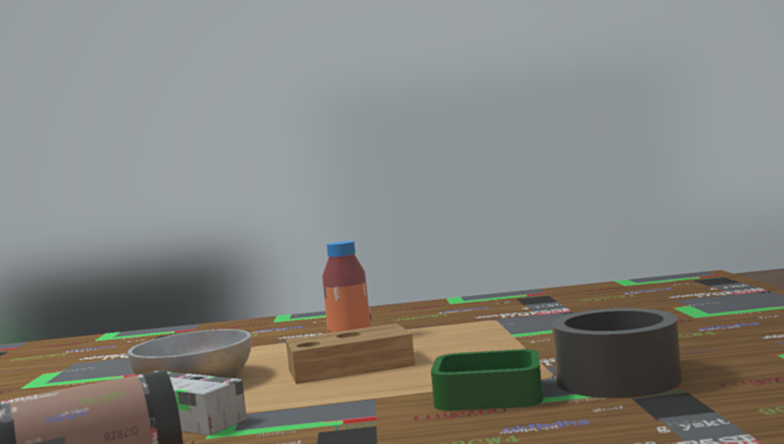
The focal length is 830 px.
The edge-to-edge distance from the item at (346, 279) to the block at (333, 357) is 6 cm.
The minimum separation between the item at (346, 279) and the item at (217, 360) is 10 cm.
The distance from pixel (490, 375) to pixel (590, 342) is 8 cm.
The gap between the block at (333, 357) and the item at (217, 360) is 3 cm.
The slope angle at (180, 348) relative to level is 75°.
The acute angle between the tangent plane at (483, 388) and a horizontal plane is 90°.
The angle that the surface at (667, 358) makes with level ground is 90°.
